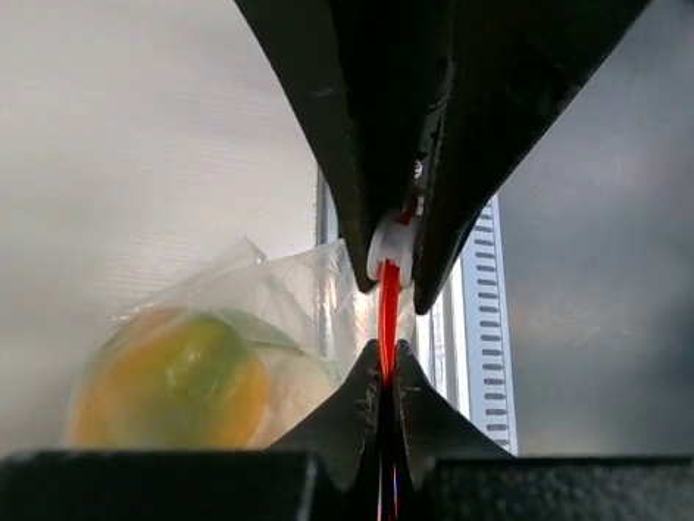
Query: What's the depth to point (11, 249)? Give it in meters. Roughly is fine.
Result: 0.34 m.
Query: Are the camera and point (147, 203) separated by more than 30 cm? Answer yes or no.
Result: Yes.
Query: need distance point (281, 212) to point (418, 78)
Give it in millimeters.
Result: 310 mm.
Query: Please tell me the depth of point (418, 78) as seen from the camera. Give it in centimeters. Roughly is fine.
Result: 10 cm.
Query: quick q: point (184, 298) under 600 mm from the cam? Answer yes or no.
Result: Yes.
